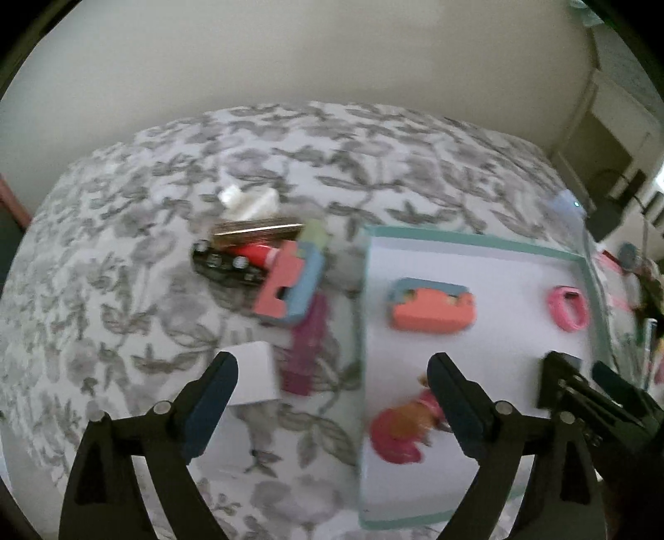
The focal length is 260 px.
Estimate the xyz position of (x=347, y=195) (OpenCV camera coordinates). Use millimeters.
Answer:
(18, -95, 259)

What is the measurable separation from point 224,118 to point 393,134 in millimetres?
294

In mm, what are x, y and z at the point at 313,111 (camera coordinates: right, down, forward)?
(-28, -286, 349)

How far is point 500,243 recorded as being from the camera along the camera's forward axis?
0.680 ft

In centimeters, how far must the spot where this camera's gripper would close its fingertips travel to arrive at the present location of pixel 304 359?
5.8

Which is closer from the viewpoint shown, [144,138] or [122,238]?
[122,238]

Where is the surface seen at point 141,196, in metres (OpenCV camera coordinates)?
(-0.273, -0.128, 0.276)

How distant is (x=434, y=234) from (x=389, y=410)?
0.149m

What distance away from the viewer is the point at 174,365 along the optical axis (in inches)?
7.18

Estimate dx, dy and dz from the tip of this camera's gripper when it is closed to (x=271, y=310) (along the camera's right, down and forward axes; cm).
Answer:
(-4.3, -1.7, 5.1)

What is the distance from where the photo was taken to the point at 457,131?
338 millimetres

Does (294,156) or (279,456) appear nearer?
(279,456)

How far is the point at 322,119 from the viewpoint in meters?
0.336

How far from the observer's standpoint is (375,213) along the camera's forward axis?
0.250 meters

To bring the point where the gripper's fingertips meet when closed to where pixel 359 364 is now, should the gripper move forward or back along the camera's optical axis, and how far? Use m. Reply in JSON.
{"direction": "forward", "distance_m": 0.058}

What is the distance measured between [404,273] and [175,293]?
0.214m

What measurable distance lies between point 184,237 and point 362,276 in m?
0.191

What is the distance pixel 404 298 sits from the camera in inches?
7.43

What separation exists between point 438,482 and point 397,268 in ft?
0.614

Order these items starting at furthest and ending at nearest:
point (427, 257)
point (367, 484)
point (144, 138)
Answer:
point (144, 138), point (427, 257), point (367, 484)

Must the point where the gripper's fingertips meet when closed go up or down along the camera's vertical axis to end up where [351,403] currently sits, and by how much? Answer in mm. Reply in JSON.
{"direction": "down", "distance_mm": 53}

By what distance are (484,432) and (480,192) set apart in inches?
12.08

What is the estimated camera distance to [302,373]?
177 millimetres

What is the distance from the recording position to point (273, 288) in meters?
0.192

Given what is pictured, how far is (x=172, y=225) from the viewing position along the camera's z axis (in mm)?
248

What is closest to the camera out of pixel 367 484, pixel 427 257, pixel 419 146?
pixel 367 484

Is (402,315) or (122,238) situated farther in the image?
(122,238)
